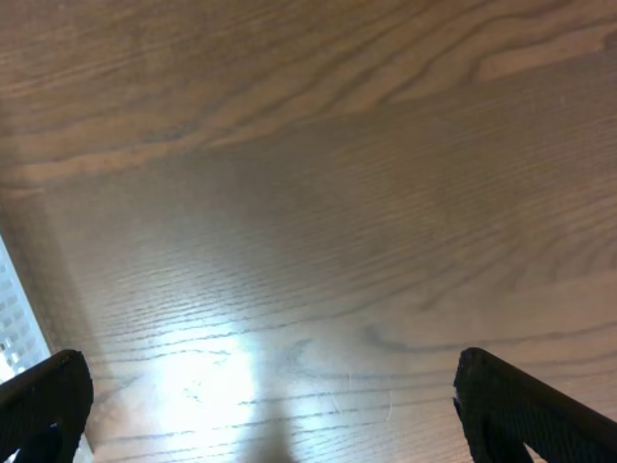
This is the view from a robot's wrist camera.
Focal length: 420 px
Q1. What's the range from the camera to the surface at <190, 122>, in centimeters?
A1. I'd say 33.0 cm.

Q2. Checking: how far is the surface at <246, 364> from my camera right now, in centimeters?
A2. That's 37.1 cm.

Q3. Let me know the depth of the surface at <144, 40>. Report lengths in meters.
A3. Maybe 0.315 m.

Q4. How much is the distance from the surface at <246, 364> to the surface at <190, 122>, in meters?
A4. About 0.215 m apart.

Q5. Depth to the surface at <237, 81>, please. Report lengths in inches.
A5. 12.9 in or so.

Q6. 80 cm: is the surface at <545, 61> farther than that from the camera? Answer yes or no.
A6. no

